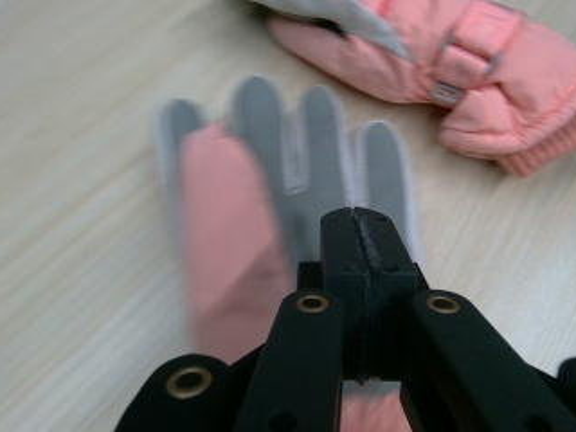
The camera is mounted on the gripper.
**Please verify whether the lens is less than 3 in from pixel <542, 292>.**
No

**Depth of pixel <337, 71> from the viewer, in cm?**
20.5 cm

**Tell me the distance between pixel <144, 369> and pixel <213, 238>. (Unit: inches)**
2.4 in

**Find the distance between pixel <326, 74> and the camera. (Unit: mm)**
228 mm

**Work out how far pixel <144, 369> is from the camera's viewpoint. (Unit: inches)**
6.5 in

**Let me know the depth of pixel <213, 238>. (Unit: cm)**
17.6 cm

